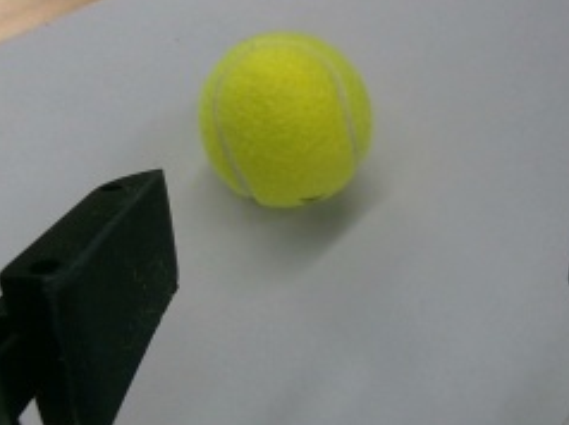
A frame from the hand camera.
I'm curious how wide the ball is.
A. 6.3 cm
B. 4.1 cm
A. 6.3 cm
Where along the depth axis is the ball, counting from the camera?
A. 38.0 cm
B. 8.0 cm
C. 17.4 cm
D. 3.7 cm
C. 17.4 cm
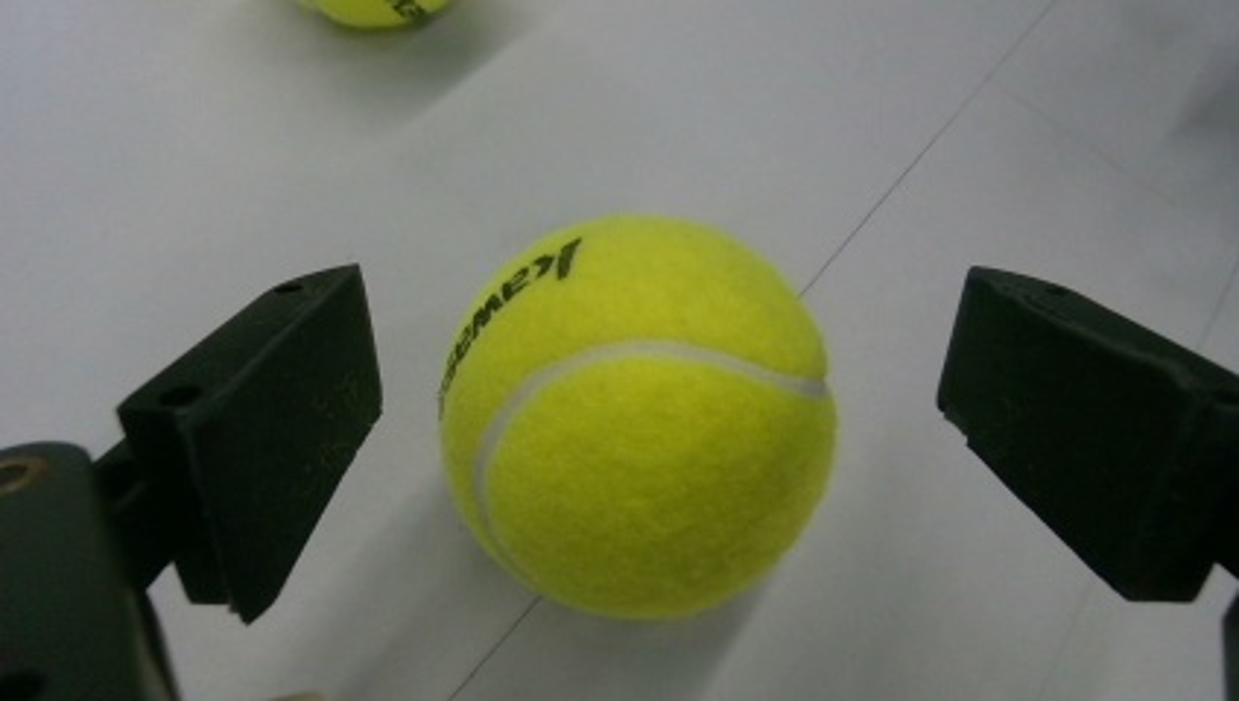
Where along the depth axis is the ball, counting from the camera?
A. 13.5 cm
B. 2.8 cm
C. 4.8 cm
D. 8.0 cm
D. 8.0 cm
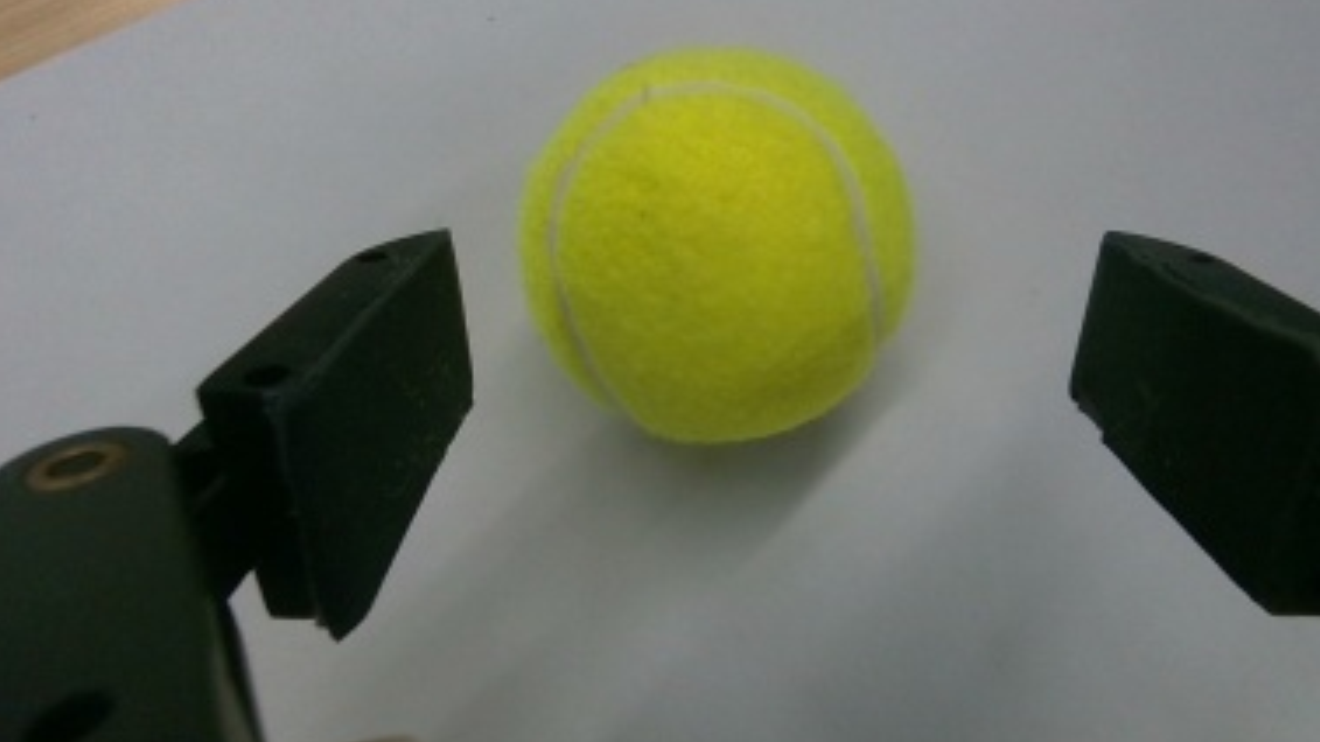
Where along the depth axis is the tennis ball, counting from the camera?
A. 5.1 cm
B. 10.2 cm
C. 1.3 cm
D. 2.6 cm
B. 10.2 cm
